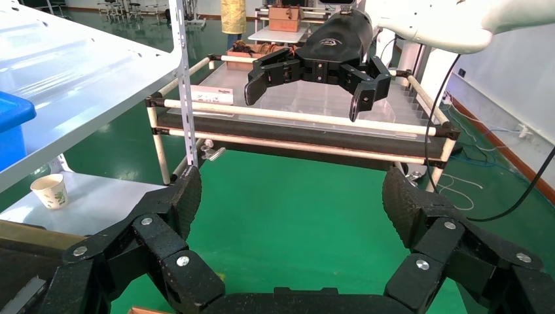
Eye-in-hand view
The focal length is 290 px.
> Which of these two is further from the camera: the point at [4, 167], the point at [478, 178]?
point at [478, 178]
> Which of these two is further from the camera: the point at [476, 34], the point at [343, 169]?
point at [343, 169]
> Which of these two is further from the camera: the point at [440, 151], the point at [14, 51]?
point at [440, 151]
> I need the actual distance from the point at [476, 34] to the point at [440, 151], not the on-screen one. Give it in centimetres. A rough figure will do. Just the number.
52
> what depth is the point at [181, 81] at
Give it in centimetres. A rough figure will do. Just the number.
66
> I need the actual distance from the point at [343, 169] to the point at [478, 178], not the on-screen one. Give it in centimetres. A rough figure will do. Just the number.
180
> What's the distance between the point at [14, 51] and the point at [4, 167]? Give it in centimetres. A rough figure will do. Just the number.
38
